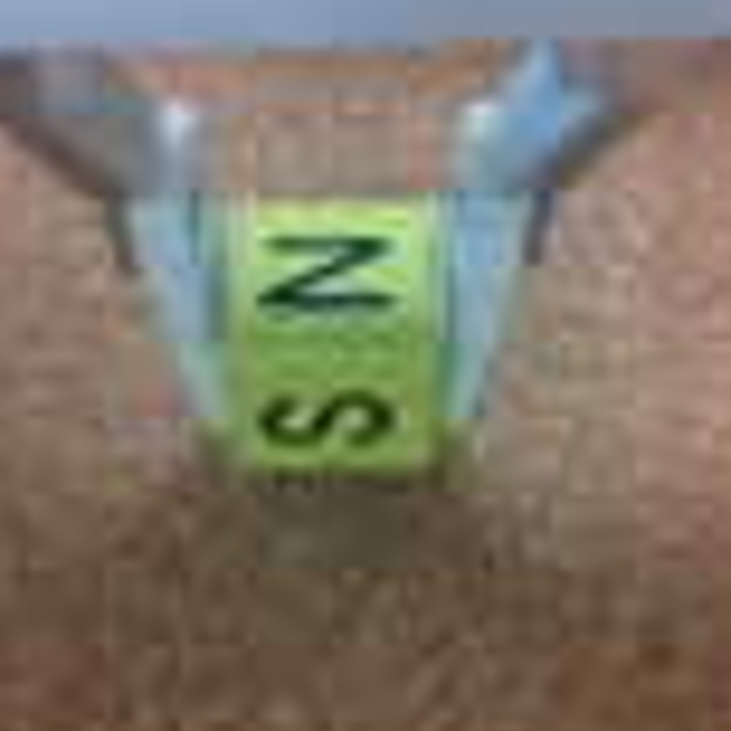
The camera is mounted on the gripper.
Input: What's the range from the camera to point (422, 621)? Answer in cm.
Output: 17.9 cm
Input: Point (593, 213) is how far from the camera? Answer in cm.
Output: 23.4 cm
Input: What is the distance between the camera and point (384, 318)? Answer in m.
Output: 0.173 m
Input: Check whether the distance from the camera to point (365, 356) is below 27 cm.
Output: yes
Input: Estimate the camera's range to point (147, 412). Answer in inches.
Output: 8.0 in
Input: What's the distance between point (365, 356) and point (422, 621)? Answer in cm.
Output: 4.9 cm
